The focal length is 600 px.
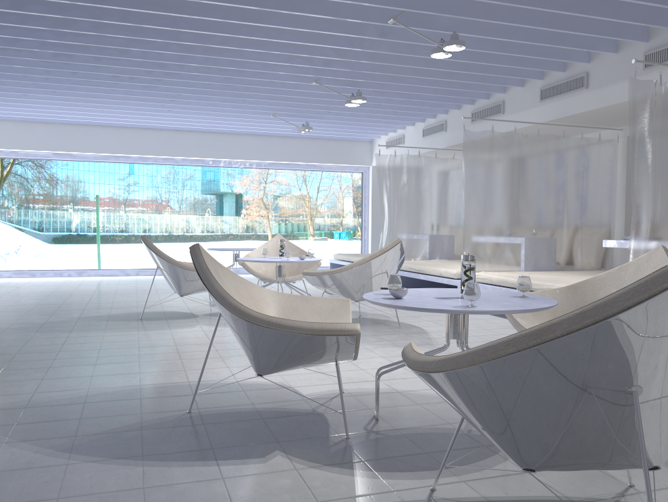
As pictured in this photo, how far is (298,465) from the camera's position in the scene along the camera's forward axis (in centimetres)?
209

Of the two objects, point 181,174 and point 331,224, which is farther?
point 331,224

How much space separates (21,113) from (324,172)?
5.86 meters

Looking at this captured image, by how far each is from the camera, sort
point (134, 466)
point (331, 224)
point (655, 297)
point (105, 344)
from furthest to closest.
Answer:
point (331, 224) > point (105, 344) > point (134, 466) > point (655, 297)

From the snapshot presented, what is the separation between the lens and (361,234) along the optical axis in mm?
11367

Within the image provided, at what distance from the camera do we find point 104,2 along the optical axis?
443 centimetres

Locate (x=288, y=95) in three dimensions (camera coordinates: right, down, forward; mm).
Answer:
(-566, -1918, 7390)

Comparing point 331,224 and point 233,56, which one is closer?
point 233,56

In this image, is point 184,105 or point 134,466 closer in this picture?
point 134,466

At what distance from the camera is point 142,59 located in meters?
5.86

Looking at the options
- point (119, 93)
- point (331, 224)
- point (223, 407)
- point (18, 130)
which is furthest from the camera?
point (331, 224)

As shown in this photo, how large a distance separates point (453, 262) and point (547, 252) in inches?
63.1

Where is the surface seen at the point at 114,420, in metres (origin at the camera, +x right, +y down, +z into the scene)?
(-0.94, 0.72, 2.56)

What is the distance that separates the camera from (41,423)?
99.2 inches

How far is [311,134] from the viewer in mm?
10400

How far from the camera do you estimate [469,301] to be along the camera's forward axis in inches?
97.2

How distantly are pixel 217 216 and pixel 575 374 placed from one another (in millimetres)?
11153

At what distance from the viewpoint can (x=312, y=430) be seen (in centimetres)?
246

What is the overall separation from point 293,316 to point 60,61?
14.7 ft

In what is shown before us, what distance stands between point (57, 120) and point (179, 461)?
871 cm

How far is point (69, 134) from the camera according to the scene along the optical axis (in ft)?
31.3

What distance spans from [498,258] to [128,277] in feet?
20.1

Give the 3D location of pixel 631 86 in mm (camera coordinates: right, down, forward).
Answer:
(1999, -1106, 4030)
